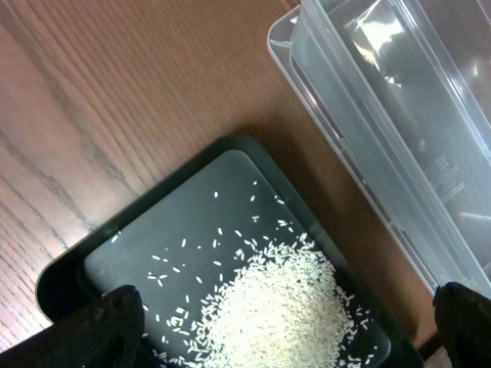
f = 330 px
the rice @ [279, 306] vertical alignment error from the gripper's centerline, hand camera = Down 15.3 centimetres.
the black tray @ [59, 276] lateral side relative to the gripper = Left.
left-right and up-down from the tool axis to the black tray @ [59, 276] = Left 16.5 centimetres, down 9.4 centimetres.
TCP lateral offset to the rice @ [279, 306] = Left 0.6 centimetres.
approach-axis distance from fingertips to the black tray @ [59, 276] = 11.5 centimetres.
